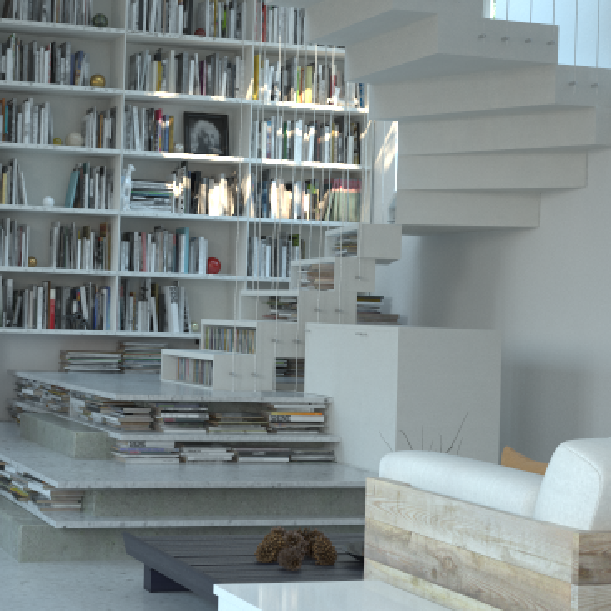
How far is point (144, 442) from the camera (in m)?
6.88
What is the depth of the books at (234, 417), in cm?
714.5
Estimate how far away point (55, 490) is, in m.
6.36
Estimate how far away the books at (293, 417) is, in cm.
722.8
